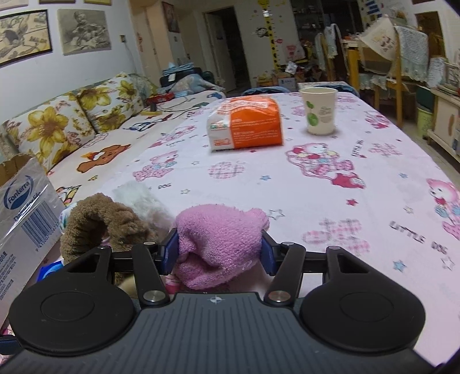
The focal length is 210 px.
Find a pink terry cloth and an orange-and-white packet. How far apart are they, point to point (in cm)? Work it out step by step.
Pink terry cloth: pixel (219, 238), depth: about 11.0 cm
Orange-and-white packet: pixel (246, 121), depth: about 29.7 cm
Difference in the image plane: about 12.6 cm
Depth difference = 29.7 - 11.0 = 18.7 cm
Distance = sqrt(difference in the image plane^2 + depth difference^2) = sqrt(12.6^2 + 18.7^2) = 22.5 cm
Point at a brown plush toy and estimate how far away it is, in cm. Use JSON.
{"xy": [96, 216], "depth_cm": 12.2}
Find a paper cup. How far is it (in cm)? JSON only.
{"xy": [318, 99], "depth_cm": 28.5}
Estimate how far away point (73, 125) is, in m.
0.849
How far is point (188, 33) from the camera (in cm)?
286.4
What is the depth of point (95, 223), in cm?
12.6
